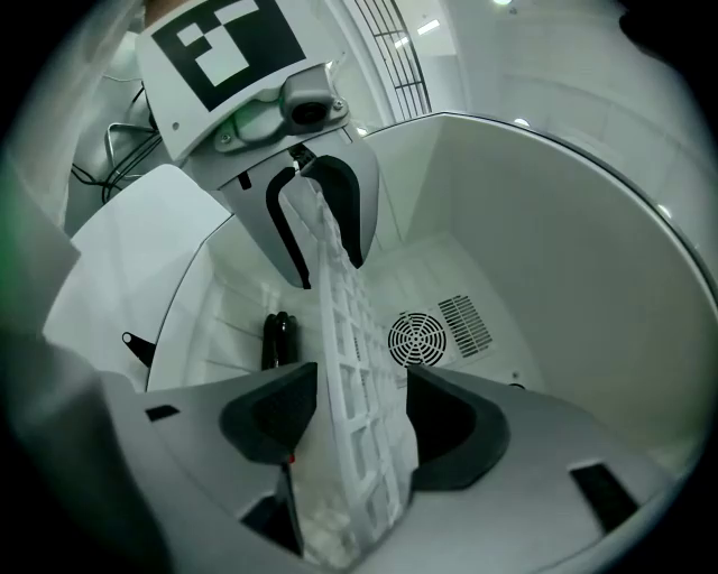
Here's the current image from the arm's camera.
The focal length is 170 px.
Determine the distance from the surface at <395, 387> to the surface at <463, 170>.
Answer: 293 millimeters.
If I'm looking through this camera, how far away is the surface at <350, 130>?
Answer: 89 millimeters.
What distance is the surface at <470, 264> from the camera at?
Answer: 253 millimeters.
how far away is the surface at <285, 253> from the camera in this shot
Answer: 112 millimeters.
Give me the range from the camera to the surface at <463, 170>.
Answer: 171 millimeters.
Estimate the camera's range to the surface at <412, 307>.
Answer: 256 millimeters.
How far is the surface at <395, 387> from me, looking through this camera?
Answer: 195 millimeters.
